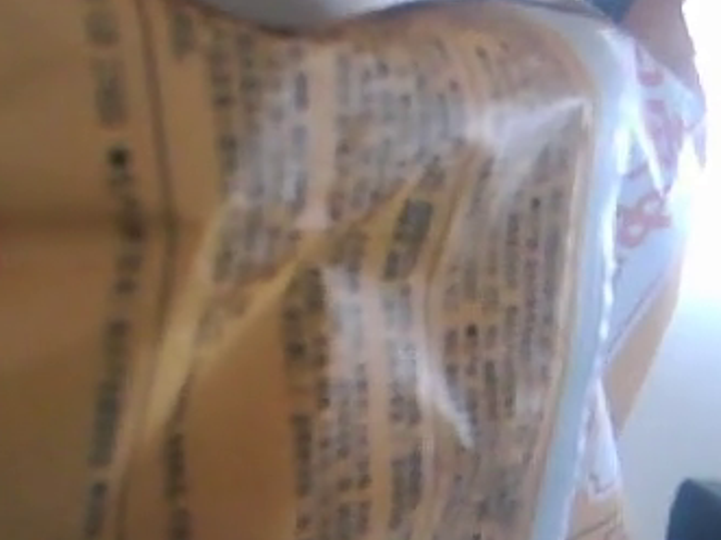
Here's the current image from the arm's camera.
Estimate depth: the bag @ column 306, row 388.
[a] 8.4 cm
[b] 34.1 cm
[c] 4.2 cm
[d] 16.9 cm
[a]
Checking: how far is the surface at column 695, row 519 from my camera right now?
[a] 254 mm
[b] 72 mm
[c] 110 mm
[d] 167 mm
[c]
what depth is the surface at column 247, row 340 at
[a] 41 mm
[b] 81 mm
[b]
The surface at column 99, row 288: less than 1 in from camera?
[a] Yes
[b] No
[b]
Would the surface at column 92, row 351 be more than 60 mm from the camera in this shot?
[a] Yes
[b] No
[a]
